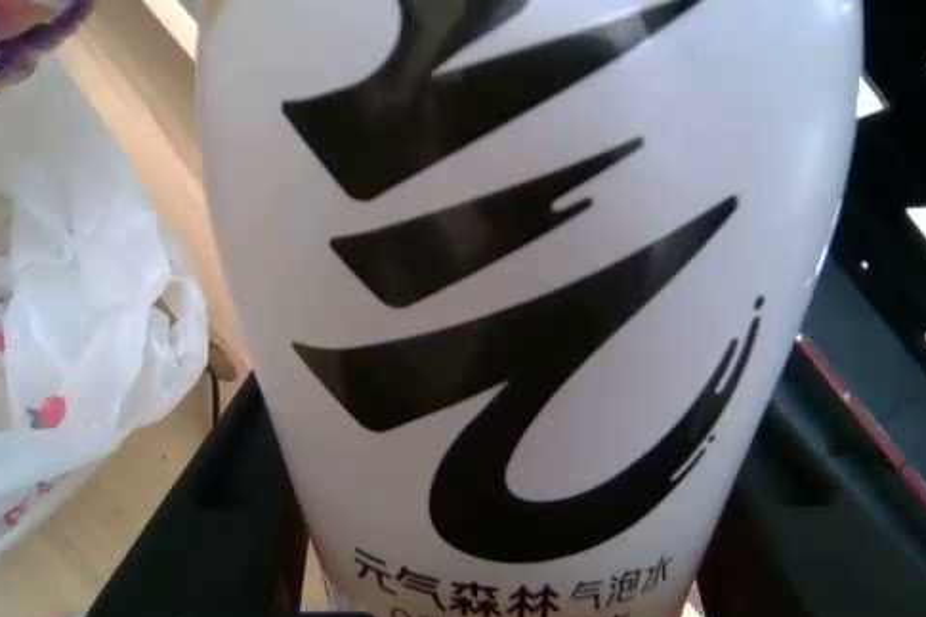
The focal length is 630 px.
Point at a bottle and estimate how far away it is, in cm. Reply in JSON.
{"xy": [526, 180], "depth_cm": 5.1}
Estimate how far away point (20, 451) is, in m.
0.241
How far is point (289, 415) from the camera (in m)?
0.072
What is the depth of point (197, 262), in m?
0.531
